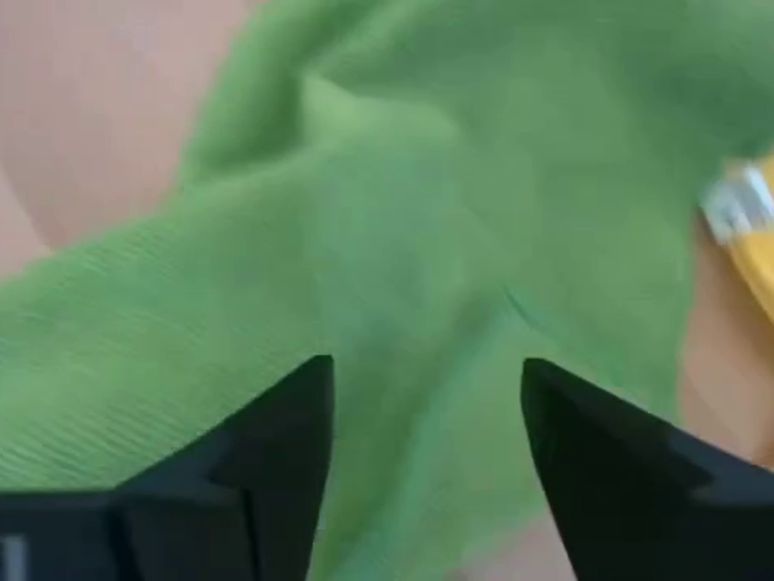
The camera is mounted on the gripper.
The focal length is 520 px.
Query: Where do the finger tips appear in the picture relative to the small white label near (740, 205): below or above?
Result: Below.
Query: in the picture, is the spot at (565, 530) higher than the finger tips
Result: No.
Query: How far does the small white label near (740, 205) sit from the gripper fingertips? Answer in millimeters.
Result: About 130 millimeters.
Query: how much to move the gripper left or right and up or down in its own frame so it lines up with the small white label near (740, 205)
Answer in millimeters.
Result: Right: 105 millimeters; up: 22 millimeters.
